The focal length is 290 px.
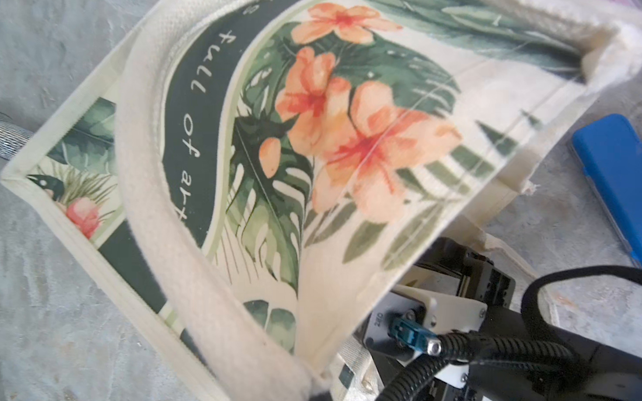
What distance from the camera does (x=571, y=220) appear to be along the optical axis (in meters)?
0.31

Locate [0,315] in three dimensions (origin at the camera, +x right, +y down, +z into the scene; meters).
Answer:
(-0.362, 0.121, 0.302)

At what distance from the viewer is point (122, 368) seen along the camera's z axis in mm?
292

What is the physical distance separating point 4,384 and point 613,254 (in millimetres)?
649

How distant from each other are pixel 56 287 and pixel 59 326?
1.57 inches

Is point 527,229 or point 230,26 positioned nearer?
point 230,26

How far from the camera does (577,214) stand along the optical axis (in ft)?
1.01

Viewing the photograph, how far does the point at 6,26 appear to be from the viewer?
0.35 m

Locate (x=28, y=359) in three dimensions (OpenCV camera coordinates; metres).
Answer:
(-0.322, 0.163, 0.295)

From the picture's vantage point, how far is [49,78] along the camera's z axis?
0.34m

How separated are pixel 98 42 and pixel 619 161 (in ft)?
1.90

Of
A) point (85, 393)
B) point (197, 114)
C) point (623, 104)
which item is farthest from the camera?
point (623, 104)

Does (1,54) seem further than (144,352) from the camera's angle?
Yes

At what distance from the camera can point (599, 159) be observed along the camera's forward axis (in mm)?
310

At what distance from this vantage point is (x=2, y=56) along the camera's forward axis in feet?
1.13

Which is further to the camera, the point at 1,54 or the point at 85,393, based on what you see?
the point at 1,54

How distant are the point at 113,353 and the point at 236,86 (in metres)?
0.31

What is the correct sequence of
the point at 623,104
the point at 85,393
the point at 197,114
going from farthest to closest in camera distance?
the point at 623,104, the point at 85,393, the point at 197,114

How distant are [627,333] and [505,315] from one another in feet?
0.70

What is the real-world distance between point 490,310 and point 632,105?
0.29 metres

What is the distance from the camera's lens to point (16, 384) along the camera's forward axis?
29.2 centimetres

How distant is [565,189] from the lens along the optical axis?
12.31 inches

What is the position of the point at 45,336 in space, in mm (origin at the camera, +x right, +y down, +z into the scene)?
(-303, 140, 298)
